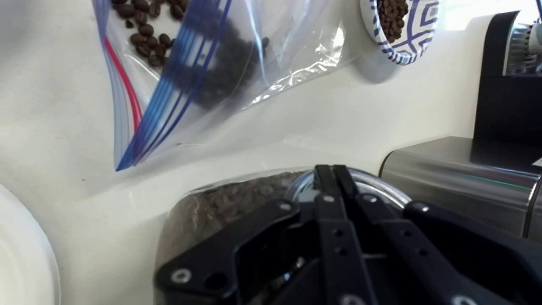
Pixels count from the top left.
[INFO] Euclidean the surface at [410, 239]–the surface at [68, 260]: 22 centimeters
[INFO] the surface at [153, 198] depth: 24 centimeters
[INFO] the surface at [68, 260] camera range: 21 centimeters
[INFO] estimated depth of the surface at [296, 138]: 32 centimeters
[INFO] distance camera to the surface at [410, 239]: 9 centimeters
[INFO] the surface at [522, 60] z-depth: 63 centimeters
